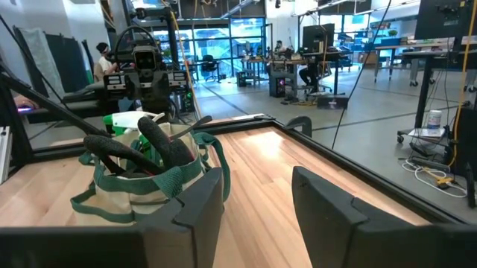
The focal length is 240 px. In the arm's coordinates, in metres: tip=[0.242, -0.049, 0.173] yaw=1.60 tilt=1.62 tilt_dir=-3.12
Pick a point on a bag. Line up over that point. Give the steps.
Bag: pixel (120, 199)
Where the gripper would land: below the picture
Error right in the picture ≈ -0.123 m
Error up in the picture ≈ 0.098 m
Picture right, in the arm's axes = (cos(yaw), sin(yaw)) = (cos(1.60), sin(1.60)) = (-0.029, 1.000)
Picture up, in the arm's axes = (-sin(yaw), cos(yaw)) = (-1.000, -0.029)
Move = error right × picture right + error up × picture up = -0.123 × (-0.029, 1.000) + 0.098 × (-1.000, -0.029) = (-0.094, -0.126) m
Target = tip + move = (0.242, -0.049) + (-0.094, -0.126) = (0.148, -0.175) m
Length of the move = √((-0.094)² + (-0.126)²) = 0.157 m
Lined up before the move (within 0.02 m)? 0.157 ≥ 0.02, so no
